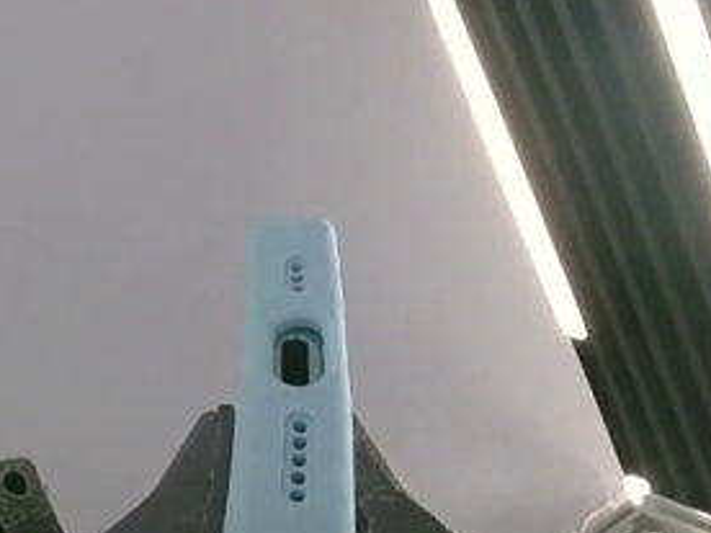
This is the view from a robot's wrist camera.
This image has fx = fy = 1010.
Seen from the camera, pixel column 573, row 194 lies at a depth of 301 cm.
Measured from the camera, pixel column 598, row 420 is 104 cm away.
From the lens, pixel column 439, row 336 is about 95 cm away.
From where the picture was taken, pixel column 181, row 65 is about 83 cm away.
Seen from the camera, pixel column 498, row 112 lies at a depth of 319 cm.
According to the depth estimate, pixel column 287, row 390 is 11 cm from the camera.
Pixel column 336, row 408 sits 11 cm from the camera.
